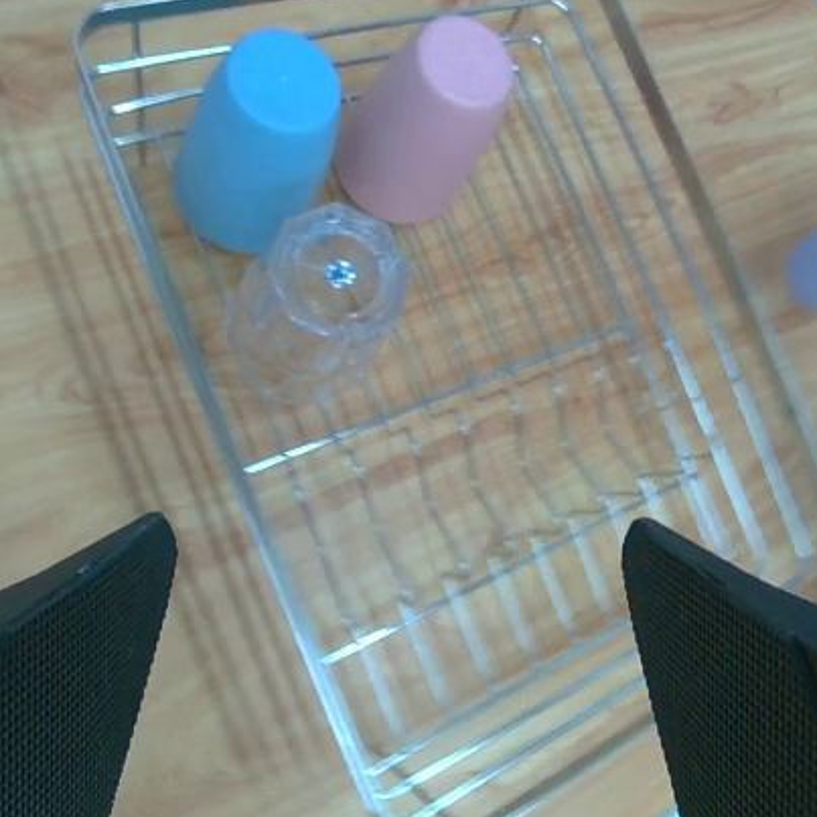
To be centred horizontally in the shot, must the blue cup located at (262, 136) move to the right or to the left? Right.
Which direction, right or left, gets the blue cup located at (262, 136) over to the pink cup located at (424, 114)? Right.
